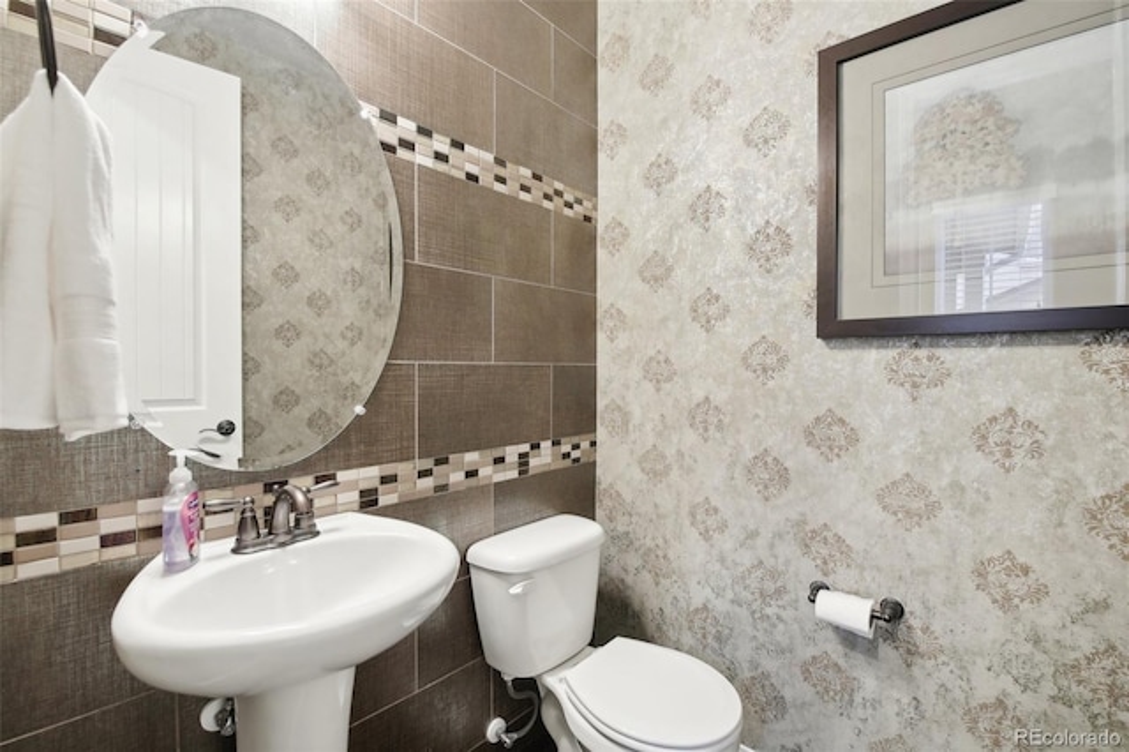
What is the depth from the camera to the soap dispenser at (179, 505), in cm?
86.4
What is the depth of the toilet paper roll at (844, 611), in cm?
124.7
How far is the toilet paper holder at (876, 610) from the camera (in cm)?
123.5
